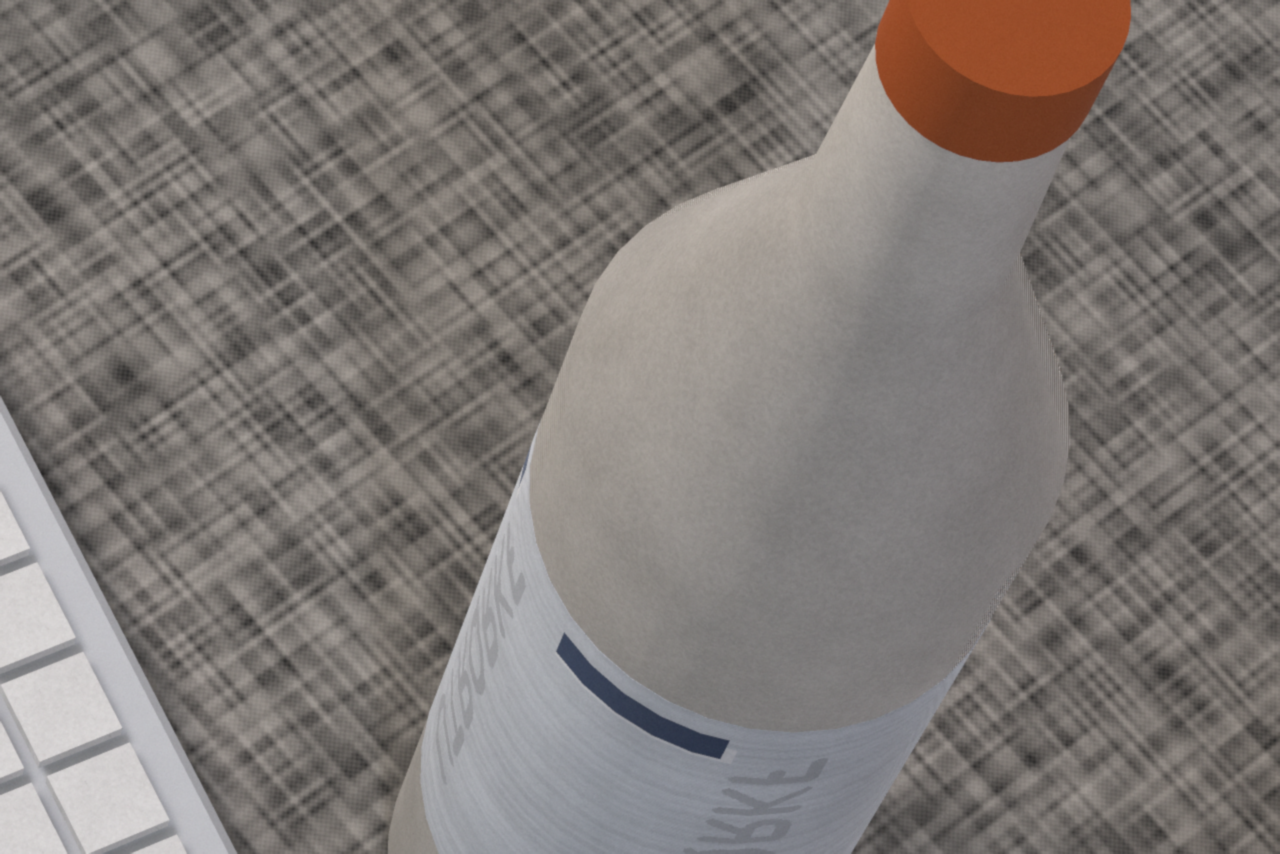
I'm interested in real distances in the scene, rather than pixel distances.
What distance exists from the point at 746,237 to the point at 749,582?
5.2 cm

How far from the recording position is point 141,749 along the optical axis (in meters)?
0.90

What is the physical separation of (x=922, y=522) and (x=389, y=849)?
210 mm

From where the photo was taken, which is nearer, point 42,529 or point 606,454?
point 606,454

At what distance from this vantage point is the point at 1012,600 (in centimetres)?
95.9

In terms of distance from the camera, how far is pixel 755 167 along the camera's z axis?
0.99 metres

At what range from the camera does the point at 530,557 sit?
0.78 meters

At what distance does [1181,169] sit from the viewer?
3.314ft

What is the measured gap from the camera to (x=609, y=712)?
78.2 cm

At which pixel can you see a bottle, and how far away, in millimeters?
(778,475), 722 millimeters

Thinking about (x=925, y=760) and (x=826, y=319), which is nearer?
(x=826, y=319)

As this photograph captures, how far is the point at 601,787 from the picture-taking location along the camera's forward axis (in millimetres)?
802

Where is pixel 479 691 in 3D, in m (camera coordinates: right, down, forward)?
(-0.026, 0.043, 0.824)

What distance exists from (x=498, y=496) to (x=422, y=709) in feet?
0.15

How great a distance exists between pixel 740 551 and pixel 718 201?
0.05 m

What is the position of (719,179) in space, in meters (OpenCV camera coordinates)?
(0.015, -0.048, 0.989)

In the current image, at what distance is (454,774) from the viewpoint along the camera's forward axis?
849mm

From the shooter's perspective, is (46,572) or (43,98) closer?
(46,572)
